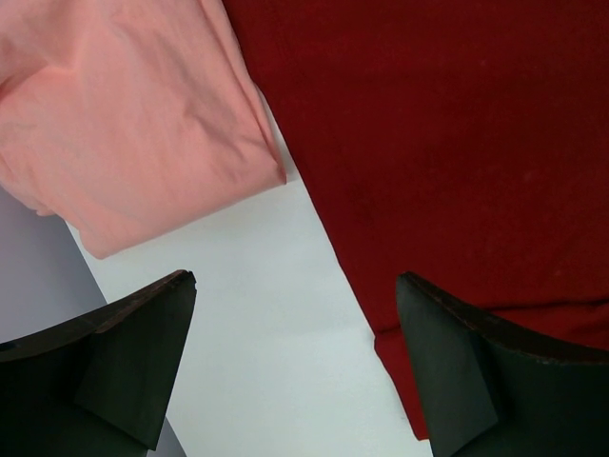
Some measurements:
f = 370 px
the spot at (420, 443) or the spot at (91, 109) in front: The spot at (91, 109).
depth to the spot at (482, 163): 21.0 cm.
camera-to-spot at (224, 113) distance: 23.9 cm.
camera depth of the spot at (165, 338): 12.0 cm.
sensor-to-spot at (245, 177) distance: 24.0 cm.
